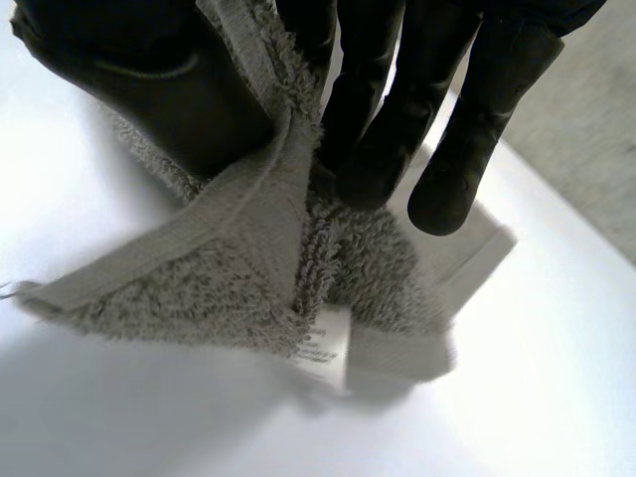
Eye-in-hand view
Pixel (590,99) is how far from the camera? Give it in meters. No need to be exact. approx. 0.55 meters
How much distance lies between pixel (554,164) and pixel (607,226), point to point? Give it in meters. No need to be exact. approx. 0.12 meters
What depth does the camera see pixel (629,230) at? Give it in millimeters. approx. 570 millimeters
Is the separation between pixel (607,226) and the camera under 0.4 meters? no
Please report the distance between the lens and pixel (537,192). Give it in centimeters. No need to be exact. approx. 57 centimeters
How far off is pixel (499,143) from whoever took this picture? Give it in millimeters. approx. 614 millimeters
